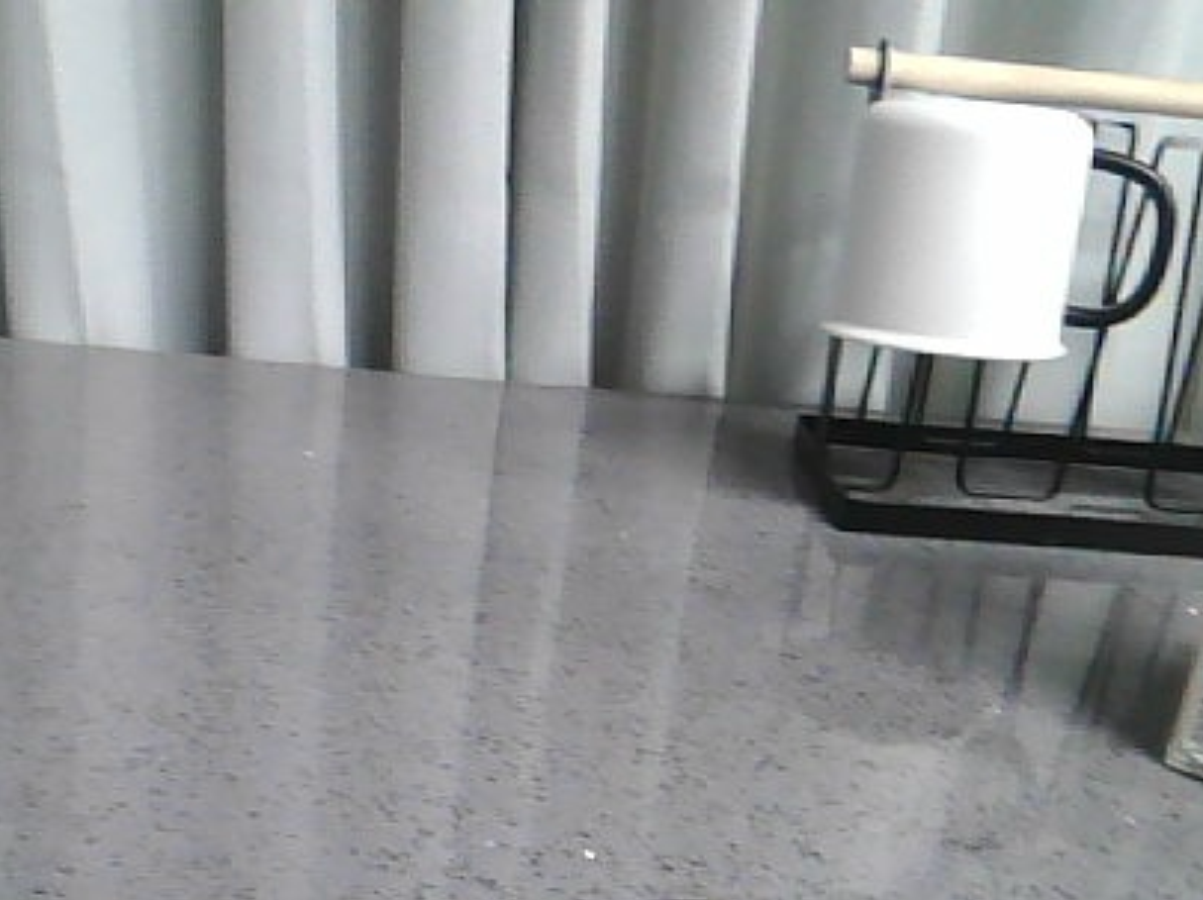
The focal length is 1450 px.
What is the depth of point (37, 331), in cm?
73.6
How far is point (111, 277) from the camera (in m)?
0.728
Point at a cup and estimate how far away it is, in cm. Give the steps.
Pixel: (966, 185)
Endpoints: (987, 359), (1023, 106)
Size in the image = sqrt((1023 - 987)^2 + (359 - 106)^2) = 256 px
Physical size ≈ 8.8 cm
Depth = focal length * physical size / size in the image = 1450 * 8.8 / 256 = 49.8 cm
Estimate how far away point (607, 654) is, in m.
0.457
